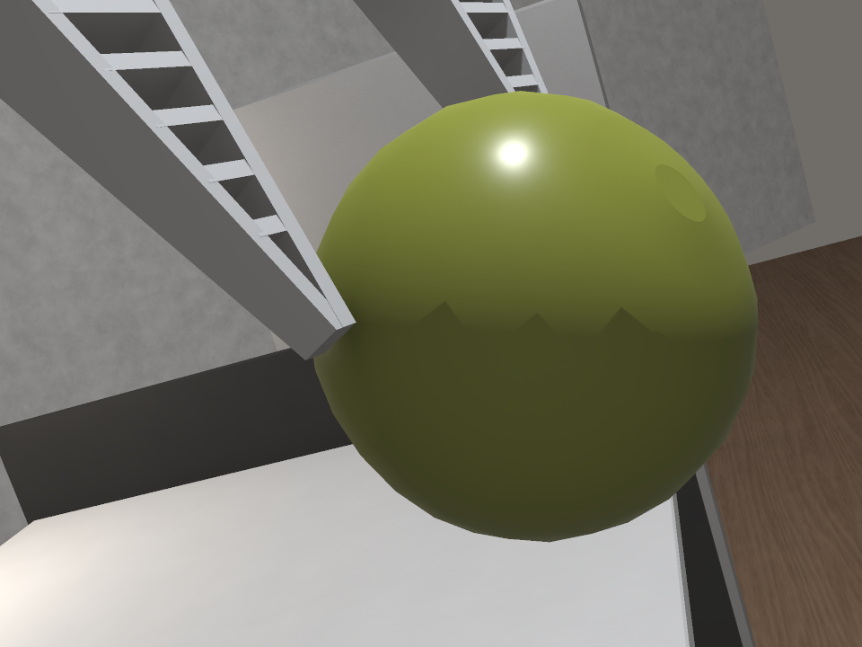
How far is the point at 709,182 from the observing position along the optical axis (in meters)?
4.557

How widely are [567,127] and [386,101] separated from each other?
44.96 inches

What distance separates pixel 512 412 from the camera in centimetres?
14.7

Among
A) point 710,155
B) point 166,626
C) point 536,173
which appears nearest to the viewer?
point 536,173

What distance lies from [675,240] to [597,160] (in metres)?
0.017

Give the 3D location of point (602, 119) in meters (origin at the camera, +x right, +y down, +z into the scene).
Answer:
(0.029, -0.034, 0.165)

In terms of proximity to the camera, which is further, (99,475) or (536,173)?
(99,475)

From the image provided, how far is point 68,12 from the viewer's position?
147mm

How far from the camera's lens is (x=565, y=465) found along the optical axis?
0.497ft

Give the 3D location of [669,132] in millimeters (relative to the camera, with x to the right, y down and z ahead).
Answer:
(1069, -855, 4436)

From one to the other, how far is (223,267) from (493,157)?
0.046 meters

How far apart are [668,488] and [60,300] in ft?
10.786

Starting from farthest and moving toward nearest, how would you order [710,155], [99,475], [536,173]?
1. [710,155]
2. [99,475]
3. [536,173]

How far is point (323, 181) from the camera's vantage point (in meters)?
1.312

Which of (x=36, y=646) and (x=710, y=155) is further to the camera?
(x=710, y=155)

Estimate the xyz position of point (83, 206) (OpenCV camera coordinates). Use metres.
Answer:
(-1.138, -0.383, 3.238)

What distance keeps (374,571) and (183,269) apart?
2.668 m

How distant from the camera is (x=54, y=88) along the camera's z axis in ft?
0.493

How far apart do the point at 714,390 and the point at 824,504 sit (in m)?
2.076

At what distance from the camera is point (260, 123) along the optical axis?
1.309 meters

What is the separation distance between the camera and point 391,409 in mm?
156

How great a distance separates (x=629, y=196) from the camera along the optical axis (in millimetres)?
153

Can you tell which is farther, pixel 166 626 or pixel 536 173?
pixel 166 626
